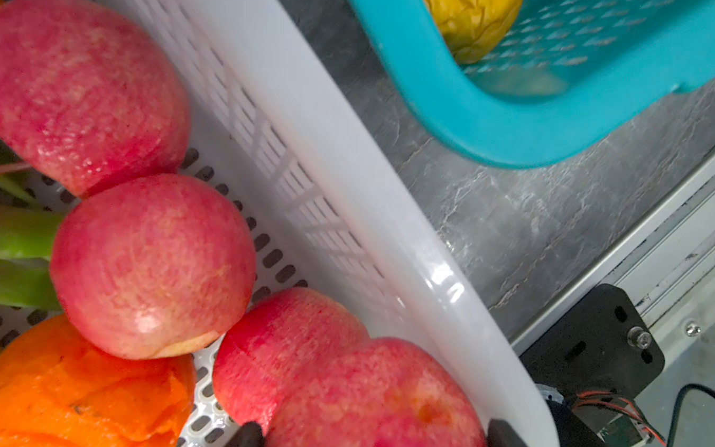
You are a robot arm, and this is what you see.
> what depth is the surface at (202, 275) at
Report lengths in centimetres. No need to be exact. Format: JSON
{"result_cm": 11}
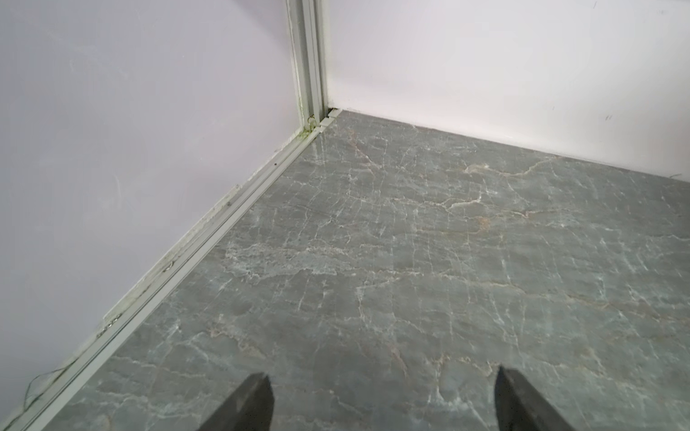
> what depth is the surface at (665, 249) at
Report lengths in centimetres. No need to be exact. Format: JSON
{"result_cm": 25}
